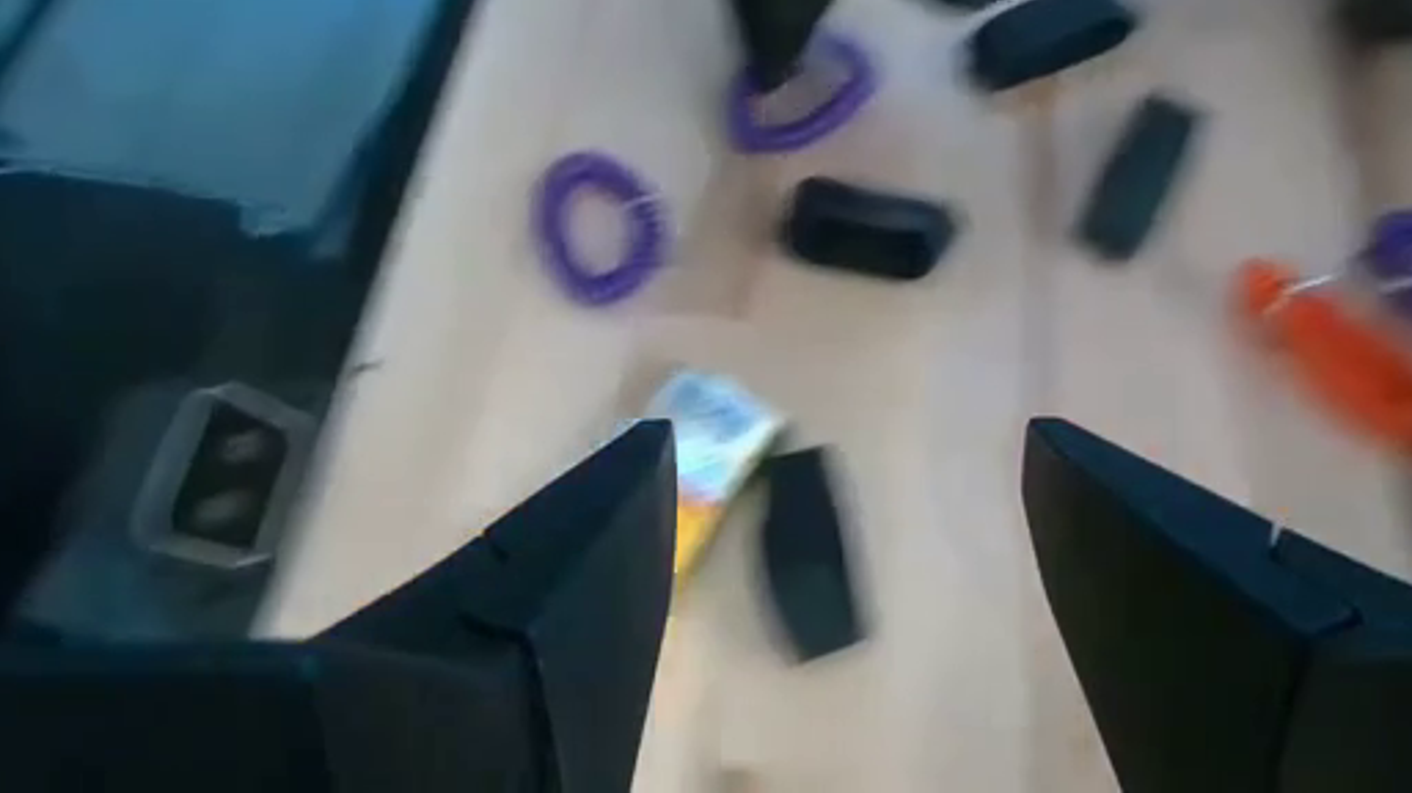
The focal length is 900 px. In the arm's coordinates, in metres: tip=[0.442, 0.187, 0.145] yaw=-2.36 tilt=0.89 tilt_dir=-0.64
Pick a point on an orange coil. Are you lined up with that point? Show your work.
Orange coil: at (1355, 367)
Where the gripper would land if lowered vertically: (926, 639)
Error right in the picture ≈ 0.123 m
Error up in the picture ≈ 0.066 m
Picture right, in the arm's axes = (cos(yaw), sin(yaw)) = (cos(-2.36), sin(-2.36)) = (-0.710, -0.704)
Picture up, in the arm's axes = (-sin(yaw), cos(yaw)) = (0.704, -0.710)
Move = error right × picture right + error up × picture up = 0.123 × (-0.710, -0.704) + 0.066 × (0.704, -0.710) = (-0.041, -0.133) m
Goal = tip + move = (0.442, 0.187) + (-0.041, -0.133) = (0.401, 0.054) m
Length of the move = √((-0.041)² + (-0.133)²) = 0.139 m
Lined up (within 0.02 m)? 0.139 ≥ 0.02, so no
